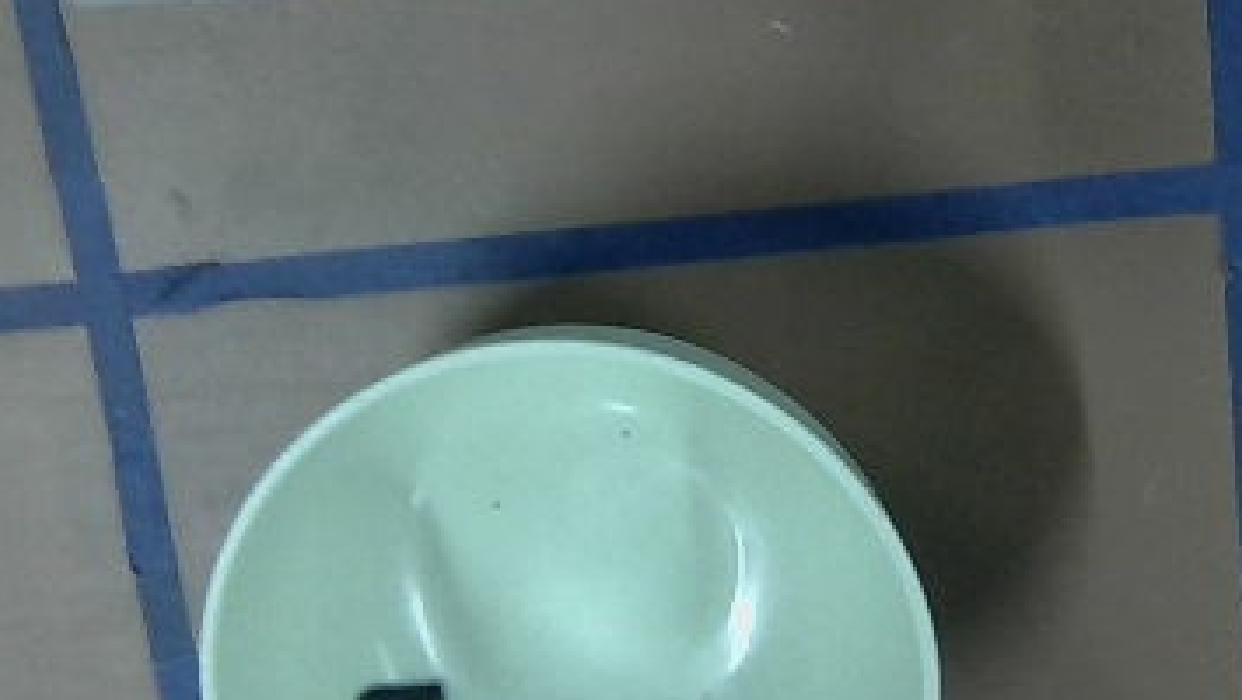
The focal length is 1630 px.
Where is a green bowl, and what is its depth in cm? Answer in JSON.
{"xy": [655, 596], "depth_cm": 34.6}
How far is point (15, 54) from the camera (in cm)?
33.1
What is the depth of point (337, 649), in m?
0.326
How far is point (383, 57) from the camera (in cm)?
32.9
